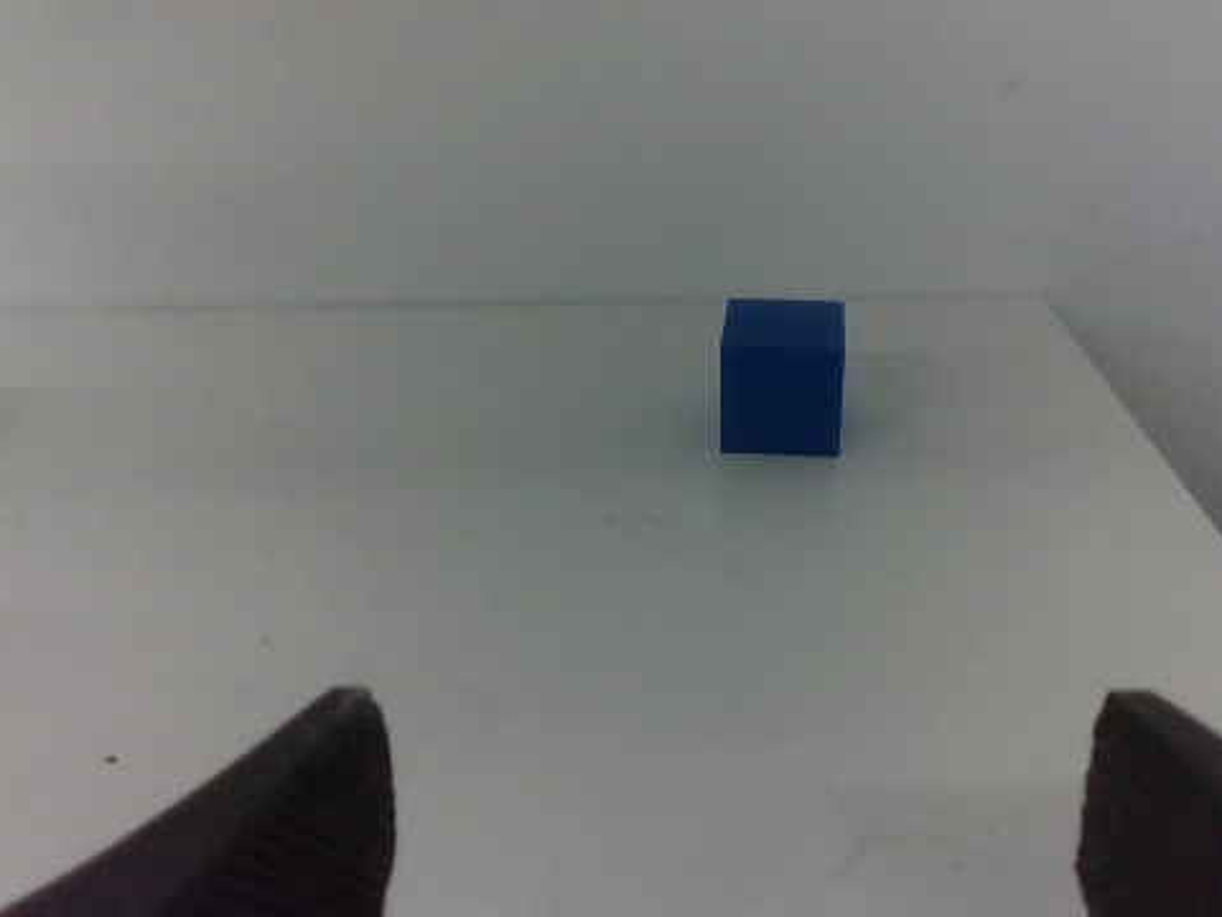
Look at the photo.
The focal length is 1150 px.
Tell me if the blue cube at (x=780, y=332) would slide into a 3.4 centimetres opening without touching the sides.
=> no
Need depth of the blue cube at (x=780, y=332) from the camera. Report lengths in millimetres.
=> roughly 475 millimetres
